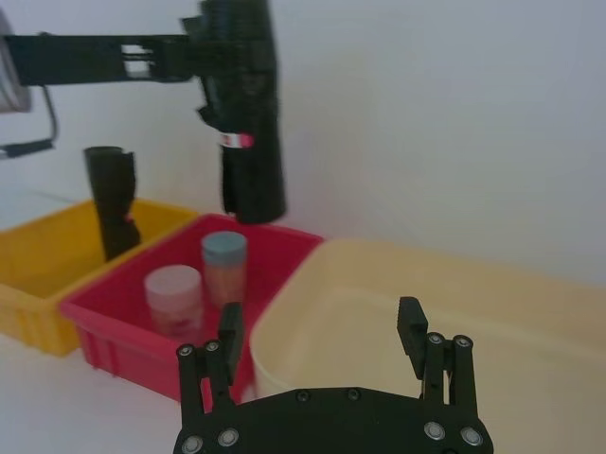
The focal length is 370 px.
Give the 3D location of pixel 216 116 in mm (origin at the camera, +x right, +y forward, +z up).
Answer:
(-62, 259, 77)

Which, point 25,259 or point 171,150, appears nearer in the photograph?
point 25,259

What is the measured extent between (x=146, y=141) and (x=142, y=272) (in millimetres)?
252

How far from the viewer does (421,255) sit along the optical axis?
46.1 centimetres

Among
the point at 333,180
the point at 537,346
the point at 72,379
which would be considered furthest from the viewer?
the point at 333,180

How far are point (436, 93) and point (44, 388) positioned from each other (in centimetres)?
49.6

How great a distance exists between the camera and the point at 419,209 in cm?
48.1

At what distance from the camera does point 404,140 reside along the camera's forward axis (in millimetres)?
454

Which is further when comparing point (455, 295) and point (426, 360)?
point (455, 295)

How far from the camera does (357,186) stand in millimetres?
502

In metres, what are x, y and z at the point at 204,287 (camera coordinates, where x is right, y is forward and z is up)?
(-0.122, 0.456, -0.074)

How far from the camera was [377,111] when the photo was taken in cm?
45.3

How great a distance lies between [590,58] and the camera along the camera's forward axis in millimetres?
359

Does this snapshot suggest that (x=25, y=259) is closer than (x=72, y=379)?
No

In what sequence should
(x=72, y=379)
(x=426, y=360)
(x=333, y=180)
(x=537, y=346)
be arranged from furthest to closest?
(x=333, y=180), (x=537, y=346), (x=72, y=379), (x=426, y=360)

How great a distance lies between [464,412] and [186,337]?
32.2cm

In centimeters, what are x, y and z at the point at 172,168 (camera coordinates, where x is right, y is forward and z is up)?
(-20.9, 58.7, 9.2)

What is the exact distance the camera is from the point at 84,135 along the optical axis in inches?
24.10

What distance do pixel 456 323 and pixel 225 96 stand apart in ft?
1.197

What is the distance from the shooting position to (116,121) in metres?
0.586

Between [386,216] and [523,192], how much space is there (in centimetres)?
16.3

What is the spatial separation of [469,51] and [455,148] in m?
0.104

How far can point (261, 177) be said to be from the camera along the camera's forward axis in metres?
0.285
